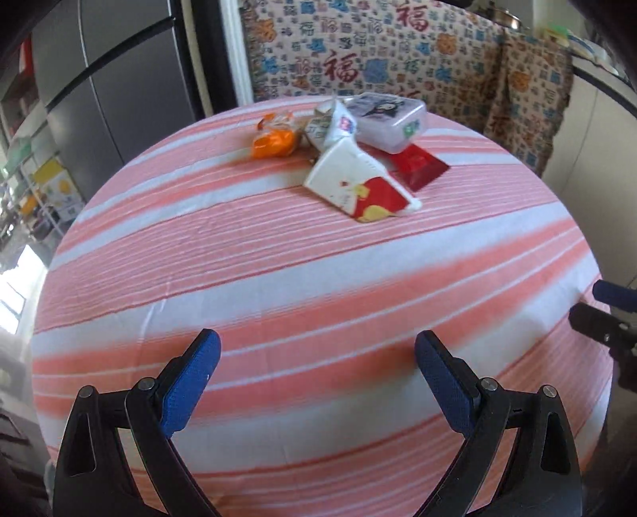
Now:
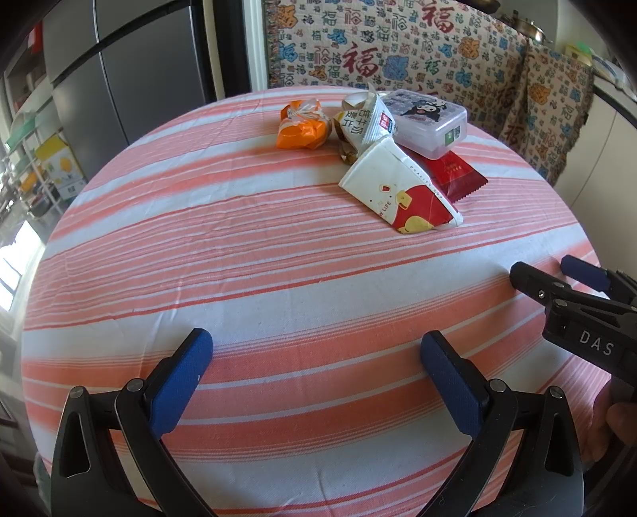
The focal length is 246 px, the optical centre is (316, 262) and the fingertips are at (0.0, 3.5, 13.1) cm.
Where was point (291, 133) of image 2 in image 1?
[262, 143]
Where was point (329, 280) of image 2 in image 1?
[292, 266]
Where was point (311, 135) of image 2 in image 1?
[280, 144]
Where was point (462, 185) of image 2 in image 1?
[424, 174]
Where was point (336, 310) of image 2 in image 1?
[298, 291]
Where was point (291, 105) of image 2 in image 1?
[265, 119]
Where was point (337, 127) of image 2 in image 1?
[305, 135]
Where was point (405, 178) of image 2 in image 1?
[361, 173]
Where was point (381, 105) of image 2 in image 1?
[342, 109]
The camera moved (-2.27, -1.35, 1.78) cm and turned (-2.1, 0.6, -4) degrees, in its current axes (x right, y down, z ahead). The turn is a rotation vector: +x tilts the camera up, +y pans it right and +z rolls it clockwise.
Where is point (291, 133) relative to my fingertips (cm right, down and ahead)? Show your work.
Match in image 1: (262, 143)
Lens distortion: too large to triangulate
Estimated depth ≈ 17.9 cm
Right of the camera ≈ -2.0 cm
Down from the camera ≈ -10.5 cm
Offset = (right, down, depth) - fingertips = (-2.0, -10.5, 17.9) - (0.0, 3.5, 13.1) = (-2.0, -14.0, 4.8) cm
Would the fingertips close on that exact spot? no
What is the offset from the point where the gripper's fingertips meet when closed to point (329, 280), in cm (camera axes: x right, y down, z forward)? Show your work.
Match in image 1: (292, 266)
Lens distortion: small
With the camera's turn undone = (292, 266) rotated by (2.1, -0.6, 4) degrees = (289, 255)
Disparity in x = 289 - 329 = -40 px
Pixels from centre = 289 - 316 = -27 px
Depth = (focal length × move right - pixels from centre × move ahead) / disparity = (246 × (-2.27) - (-27) × 1.78) / (-40) = (-558.42 - (-48.06)) / (-40) = -510.36 / (-40) = 12.8 cm
Right of the camera = (x - centre x) × depth / focal length = (329 - 316) × 12.8 / 246 = 0.7 cm
Down from the camera = (y - centre y) × depth / focal length = (280 - 262) × 12.8 / 246 = 0.9 cm
Offset = (right, down, depth) - fingertips = (0.7, 0.9, 12.8) - (0.0, 3.5, 13.1) = (0.7, -2.6, -0.3) cm
Would the fingertips close on that exact spot? no
